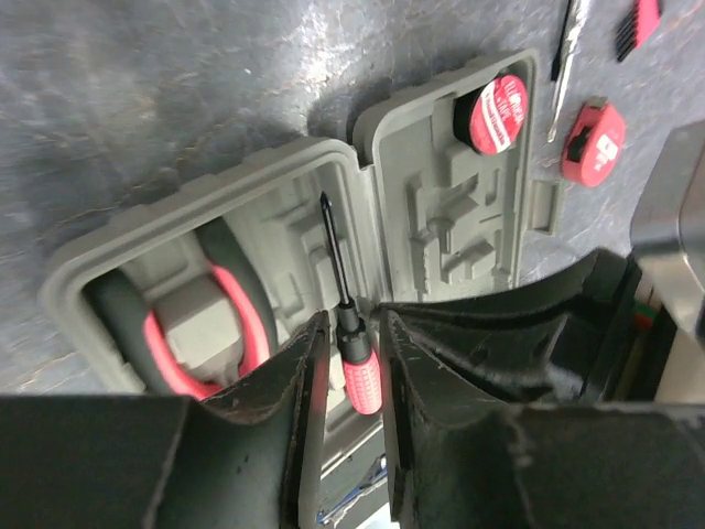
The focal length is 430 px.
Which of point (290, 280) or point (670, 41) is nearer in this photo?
point (290, 280)

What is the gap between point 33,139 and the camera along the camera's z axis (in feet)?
0.420

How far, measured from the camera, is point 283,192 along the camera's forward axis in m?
0.180

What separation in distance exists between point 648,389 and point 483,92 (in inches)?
6.38

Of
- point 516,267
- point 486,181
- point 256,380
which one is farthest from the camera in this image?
point 516,267

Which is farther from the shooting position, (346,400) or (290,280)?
(346,400)

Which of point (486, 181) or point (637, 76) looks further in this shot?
point (637, 76)

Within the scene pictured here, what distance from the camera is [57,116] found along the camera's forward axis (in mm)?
129

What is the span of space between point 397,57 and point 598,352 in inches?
6.03

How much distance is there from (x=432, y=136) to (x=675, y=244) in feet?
0.529

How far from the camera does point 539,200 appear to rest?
28.8 centimetres

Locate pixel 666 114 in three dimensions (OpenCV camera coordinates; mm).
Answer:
(329, -162, 456)

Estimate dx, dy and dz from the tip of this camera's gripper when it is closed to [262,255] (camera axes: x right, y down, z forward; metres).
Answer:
(-0.040, -0.024, 0.039)

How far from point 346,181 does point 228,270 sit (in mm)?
61

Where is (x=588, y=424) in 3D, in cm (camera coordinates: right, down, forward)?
(1.8, 1.2, 3.3)

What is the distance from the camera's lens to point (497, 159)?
0.889 ft

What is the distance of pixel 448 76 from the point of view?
209mm

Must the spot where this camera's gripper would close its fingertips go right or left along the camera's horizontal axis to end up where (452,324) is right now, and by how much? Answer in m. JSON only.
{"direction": "right", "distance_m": 0.042}

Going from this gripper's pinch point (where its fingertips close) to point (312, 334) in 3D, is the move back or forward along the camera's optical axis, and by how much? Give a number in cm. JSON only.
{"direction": "back", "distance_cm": 2.9}

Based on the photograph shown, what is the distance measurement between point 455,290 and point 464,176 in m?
0.091

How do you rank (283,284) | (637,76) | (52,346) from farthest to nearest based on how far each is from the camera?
(637,76)
(283,284)
(52,346)

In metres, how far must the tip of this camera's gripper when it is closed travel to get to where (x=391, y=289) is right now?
0.093

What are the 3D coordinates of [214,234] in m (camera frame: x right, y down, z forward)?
(-0.053, -0.012, 0.158)

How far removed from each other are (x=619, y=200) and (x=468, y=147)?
323 mm

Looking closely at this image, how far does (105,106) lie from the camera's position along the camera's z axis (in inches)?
5.35

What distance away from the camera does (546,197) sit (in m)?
0.285

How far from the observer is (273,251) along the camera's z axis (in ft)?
0.626
